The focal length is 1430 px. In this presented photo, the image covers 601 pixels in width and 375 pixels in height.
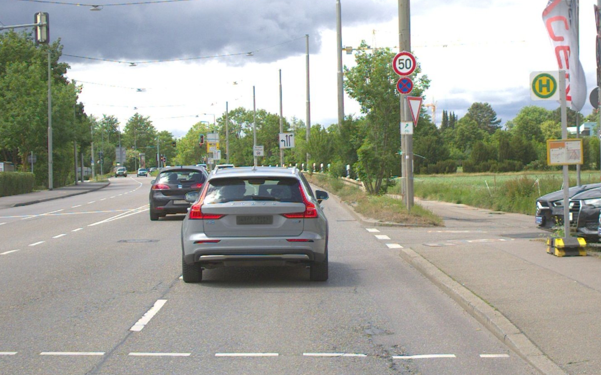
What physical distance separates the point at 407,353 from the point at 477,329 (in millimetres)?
1583

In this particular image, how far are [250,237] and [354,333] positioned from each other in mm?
3864

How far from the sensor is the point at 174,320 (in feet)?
46.8

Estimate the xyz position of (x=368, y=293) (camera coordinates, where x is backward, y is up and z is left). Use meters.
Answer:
(-17.26, -1.27, -0.83)

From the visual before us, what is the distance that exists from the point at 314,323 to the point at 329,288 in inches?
143

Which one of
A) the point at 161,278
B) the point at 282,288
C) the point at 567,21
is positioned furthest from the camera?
the point at 567,21

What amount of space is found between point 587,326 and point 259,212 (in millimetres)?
5355

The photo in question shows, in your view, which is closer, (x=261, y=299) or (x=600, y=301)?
(x=600, y=301)

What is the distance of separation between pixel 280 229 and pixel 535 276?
10.3 feet

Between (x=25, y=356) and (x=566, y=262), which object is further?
(x=566, y=262)

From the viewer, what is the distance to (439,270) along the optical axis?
19.2m

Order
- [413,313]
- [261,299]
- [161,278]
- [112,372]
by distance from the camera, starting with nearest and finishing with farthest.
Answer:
1. [112,372]
2. [413,313]
3. [261,299]
4. [161,278]

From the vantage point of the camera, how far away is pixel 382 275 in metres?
19.7

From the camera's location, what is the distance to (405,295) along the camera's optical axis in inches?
668

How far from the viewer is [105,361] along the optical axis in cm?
1125

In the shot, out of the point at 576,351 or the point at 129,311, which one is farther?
the point at 129,311

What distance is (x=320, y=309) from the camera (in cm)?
1531

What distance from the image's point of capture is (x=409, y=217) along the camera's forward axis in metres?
34.0

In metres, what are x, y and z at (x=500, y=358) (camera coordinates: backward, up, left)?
(-11.48, -1.37, -1.61)

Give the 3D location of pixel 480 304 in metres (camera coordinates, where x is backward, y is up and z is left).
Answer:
(-14.69, -1.19, -1.85)

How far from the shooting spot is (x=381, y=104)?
4641cm

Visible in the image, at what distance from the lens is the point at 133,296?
55.3ft

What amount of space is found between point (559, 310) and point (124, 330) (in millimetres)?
4110
